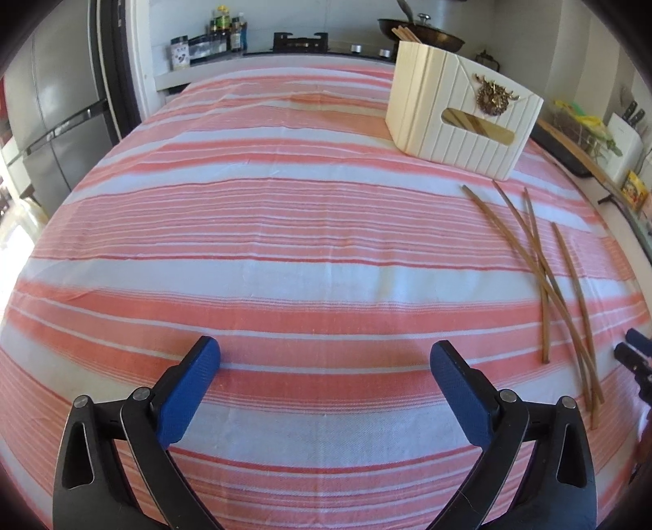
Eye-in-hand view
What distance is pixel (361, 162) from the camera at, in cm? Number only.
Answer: 21.5
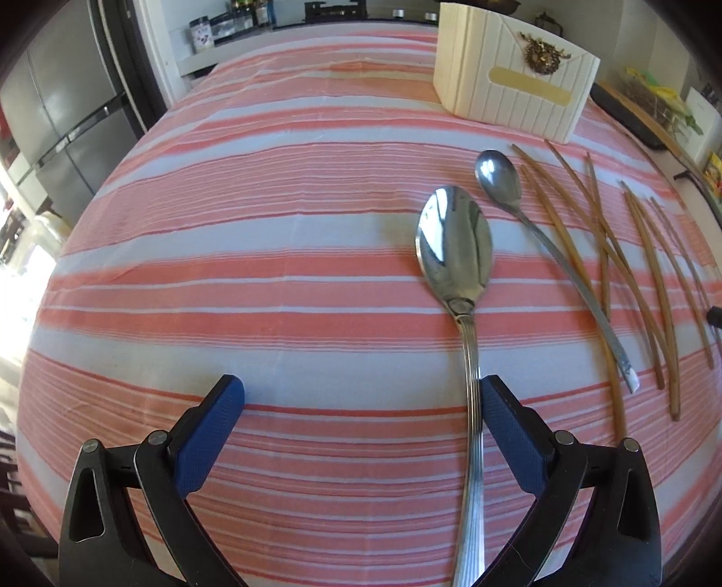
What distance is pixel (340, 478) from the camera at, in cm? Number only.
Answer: 9.2
